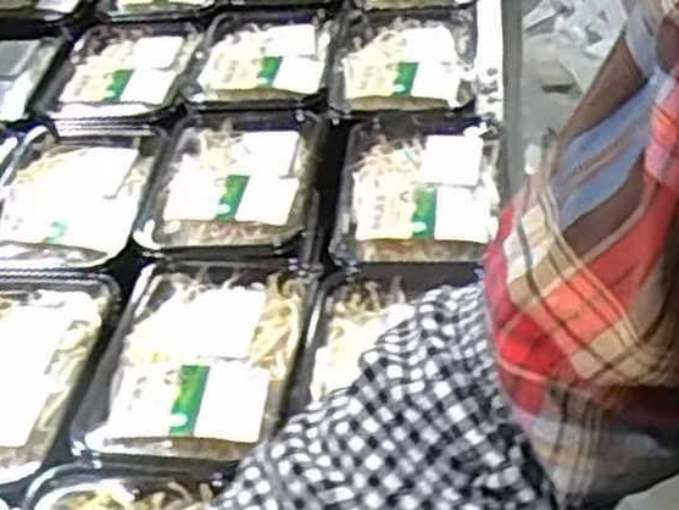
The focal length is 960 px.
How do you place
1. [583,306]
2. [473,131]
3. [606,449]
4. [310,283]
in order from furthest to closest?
1. [473,131]
2. [310,283]
3. [606,449]
4. [583,306]

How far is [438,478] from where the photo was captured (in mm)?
345

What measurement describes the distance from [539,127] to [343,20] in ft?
5.02

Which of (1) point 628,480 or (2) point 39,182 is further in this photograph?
(2) point 39,182

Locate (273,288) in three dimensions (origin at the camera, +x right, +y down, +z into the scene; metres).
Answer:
(-0.045, 0.023, 0.658)

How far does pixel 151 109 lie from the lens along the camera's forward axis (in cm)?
82.7

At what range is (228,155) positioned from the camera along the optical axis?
772 mm

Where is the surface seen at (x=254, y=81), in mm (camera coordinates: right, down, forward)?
(-74, -150, 833)

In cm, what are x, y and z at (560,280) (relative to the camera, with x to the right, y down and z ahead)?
(6.6, 0.7, 28.8)

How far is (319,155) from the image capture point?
760 mm

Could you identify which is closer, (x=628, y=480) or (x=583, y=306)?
(x=583, y=306)

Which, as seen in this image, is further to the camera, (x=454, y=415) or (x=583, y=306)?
(x=454, y=415)

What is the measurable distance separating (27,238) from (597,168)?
527mm

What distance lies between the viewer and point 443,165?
73.4 centimetres

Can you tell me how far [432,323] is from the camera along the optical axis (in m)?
0.35

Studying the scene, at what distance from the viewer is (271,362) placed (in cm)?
60.1

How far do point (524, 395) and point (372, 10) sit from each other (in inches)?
27.09

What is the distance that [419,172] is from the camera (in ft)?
2.38

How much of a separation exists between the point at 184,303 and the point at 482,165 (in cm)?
24.8

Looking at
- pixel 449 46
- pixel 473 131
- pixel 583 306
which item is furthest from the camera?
pixel 449 46

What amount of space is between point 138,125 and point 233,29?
17.1cm

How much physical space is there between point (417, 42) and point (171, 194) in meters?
0.29

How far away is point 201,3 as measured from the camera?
97.5cm
